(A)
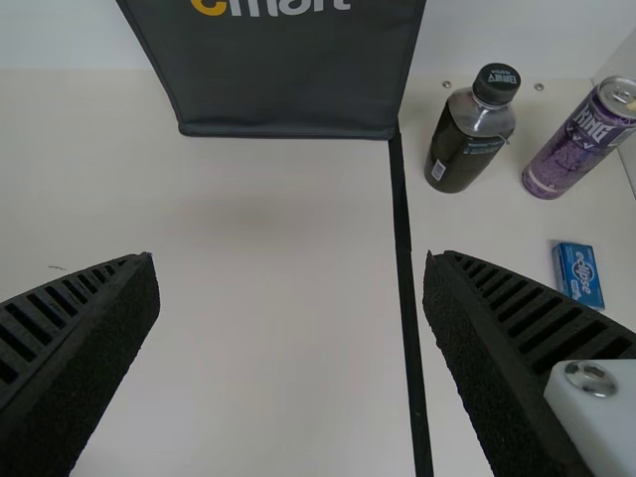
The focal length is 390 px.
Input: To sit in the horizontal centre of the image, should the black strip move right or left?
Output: left
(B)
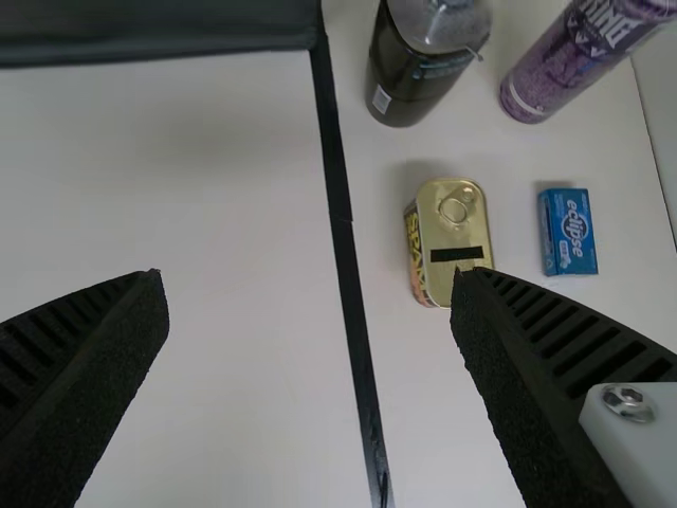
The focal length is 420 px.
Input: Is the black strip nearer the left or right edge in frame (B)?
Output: right
